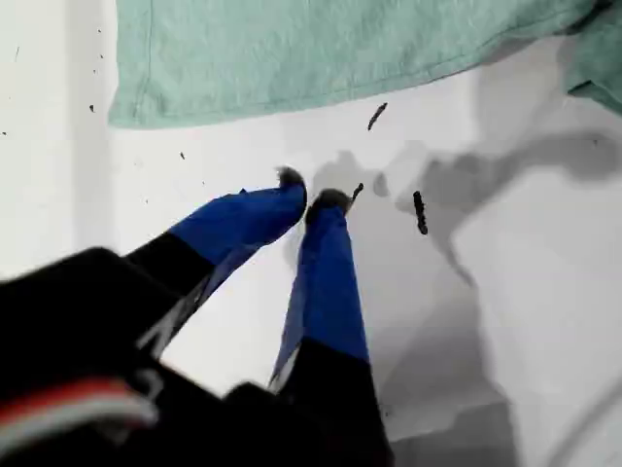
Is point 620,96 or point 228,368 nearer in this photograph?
point 620,96

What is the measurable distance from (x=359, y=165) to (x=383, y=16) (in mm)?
55

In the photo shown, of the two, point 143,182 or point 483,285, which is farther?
point 143,182

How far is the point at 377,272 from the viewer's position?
19.0 centimetres

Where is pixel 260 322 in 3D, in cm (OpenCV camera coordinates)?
(-2.2, 4.1, 22.1)

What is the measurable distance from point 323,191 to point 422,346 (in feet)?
0.240

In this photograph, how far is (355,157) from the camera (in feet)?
0.619

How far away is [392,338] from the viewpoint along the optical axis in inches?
7.53

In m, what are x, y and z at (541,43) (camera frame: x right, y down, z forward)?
(0.075, -0.061, 0.154)

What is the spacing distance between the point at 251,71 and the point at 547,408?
0.173 meters

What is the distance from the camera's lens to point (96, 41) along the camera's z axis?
9.78 inches

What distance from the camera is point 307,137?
0.649 feet

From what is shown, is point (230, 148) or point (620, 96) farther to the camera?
point (230, 148)

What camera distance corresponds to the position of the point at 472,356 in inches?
6.96

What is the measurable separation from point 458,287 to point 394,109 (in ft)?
0.230

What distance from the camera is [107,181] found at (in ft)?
0.850

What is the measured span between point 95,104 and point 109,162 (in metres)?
0.031

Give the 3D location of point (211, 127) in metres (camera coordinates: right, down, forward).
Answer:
(-0.045, -0.049, 0.221)

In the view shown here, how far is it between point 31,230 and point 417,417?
0.249m

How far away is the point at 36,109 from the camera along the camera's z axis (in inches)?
10.93

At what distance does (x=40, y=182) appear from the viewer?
0.935 ft
